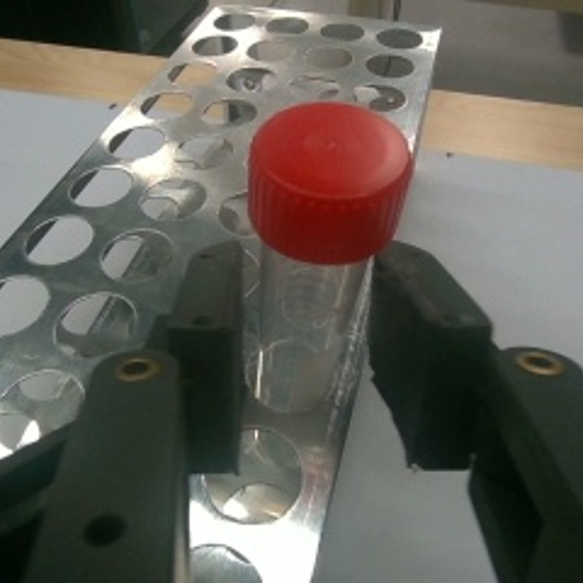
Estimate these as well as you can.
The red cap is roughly 0.019 metres across.
